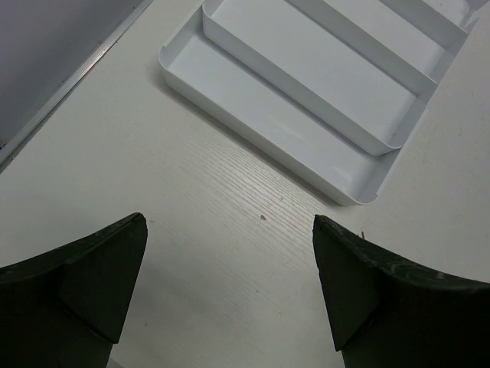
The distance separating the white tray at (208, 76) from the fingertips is 244 mm.
